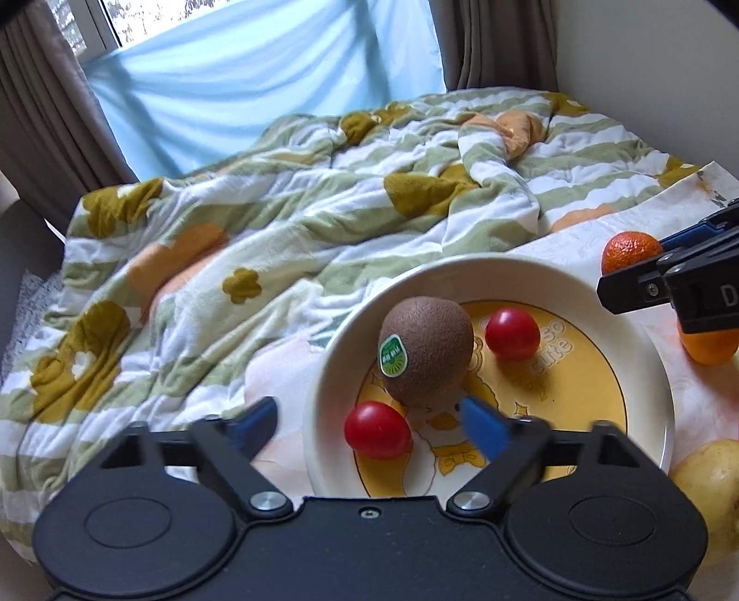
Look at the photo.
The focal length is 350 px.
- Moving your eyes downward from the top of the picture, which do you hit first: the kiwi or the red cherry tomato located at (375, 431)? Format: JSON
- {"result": "the kiwi"}
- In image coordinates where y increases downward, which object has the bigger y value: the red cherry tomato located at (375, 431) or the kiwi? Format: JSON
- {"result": "the red cherry tomato"}
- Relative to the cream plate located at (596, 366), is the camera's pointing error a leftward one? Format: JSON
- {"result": "yes"}
